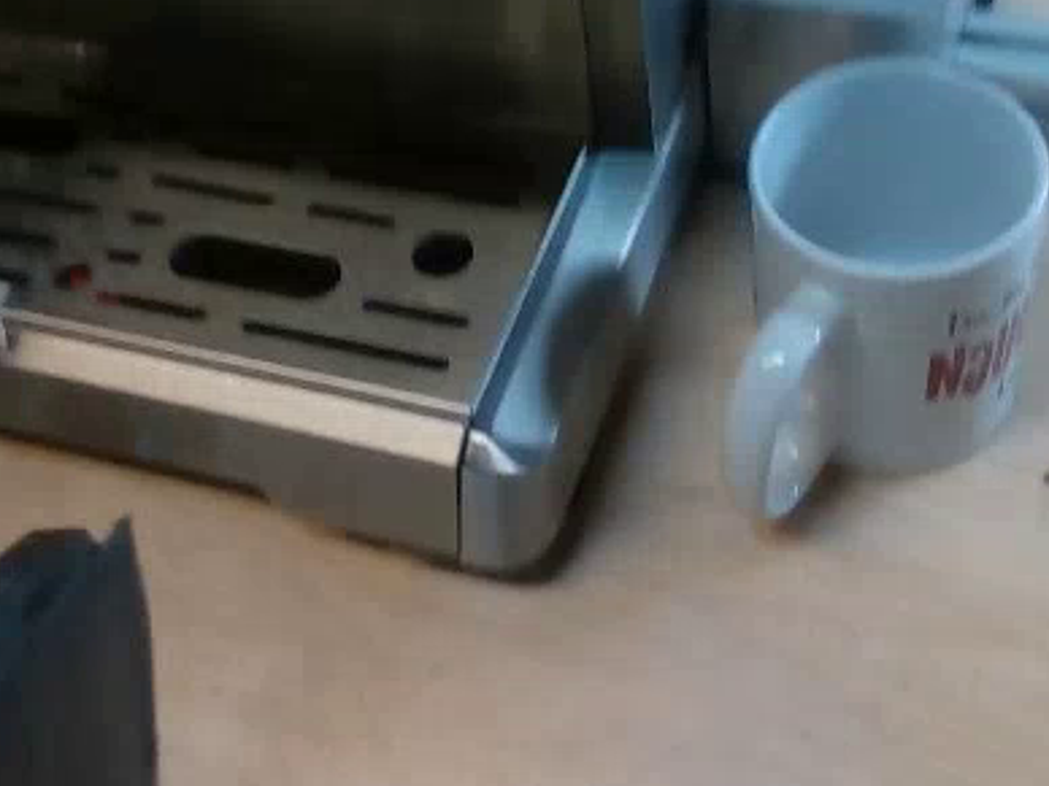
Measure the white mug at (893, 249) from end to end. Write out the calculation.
True size ~ 12.2 cm
Edge pixels: (874, 468), (910, 59)
Apparent size = sqrt((910 - 874)**2 + (468 - 59)**2) = 411 px
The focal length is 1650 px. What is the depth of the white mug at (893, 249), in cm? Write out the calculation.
Distance = focal length * true size / apparent size = 1650 * 12.2 / 411 = 49.0 cm
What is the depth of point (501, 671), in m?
0.471
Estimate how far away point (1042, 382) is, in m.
0.518
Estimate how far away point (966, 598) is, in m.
0.472
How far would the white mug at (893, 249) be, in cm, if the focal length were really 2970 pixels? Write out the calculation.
Distance = focal length * true size / apparent size = 2970 * 12.2 / 411 = 88.2 cm
